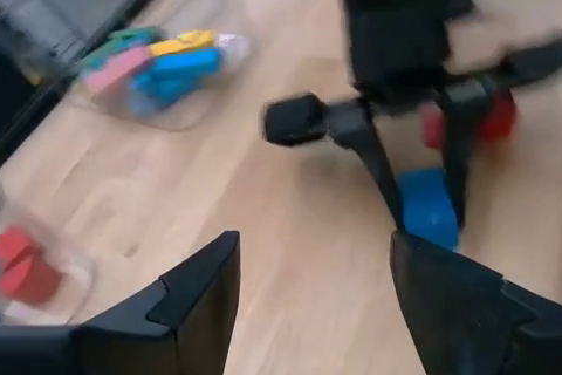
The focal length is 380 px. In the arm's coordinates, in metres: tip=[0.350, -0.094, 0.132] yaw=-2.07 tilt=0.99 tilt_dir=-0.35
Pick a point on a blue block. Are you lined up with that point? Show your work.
Blue block: at (431, 223)
Where the gripper would land if it went straight down: (349, 360)
Offset right in the picture ≈ 0.061 m
Offset up in the picture ≈ 0.074 m
Picture right, in the arm's axes = (cos(yaw), sin(yaw)) = (cos(-2.07), sin(-2.07)) = (-0.479, -0.878)
Picture up, in the arm's axes = (-sin(yaw), cos(yaw)) = (0.878, -0.479)
Move = offset right × picture right + offset up × picture up = 0.061 × (-0.479, -0.878) + 0.074 × (0.878, -0.479) = (0.036, -0.089) m
Goal = tip + move = (0.350, -0.094) + (0.036, -0.089) = (0.386, -0.183) m
Distance to move = √(0.036² + (-0.089)²) = 0.096 m
Lined up (within 0.02 m)? 0.096 ≥ 0.02, so no
